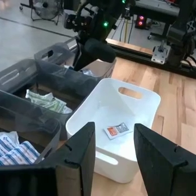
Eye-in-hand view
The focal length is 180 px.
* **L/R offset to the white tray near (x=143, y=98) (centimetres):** 9 to the right
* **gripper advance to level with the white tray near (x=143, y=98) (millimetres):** 286
